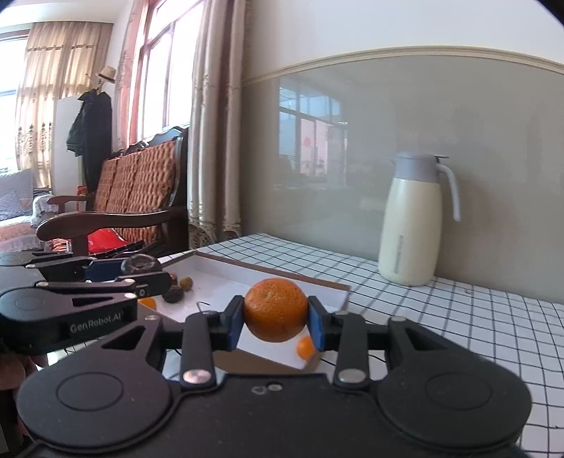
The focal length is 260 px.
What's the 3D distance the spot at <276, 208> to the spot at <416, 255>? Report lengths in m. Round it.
0.49 metres

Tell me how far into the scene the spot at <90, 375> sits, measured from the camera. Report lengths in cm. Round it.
5 centimetres

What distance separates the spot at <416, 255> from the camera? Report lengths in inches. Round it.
18 inches

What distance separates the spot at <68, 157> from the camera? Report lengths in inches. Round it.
87 inches

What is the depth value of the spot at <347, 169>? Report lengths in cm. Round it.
66 centimetres

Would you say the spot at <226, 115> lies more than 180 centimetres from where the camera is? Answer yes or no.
no

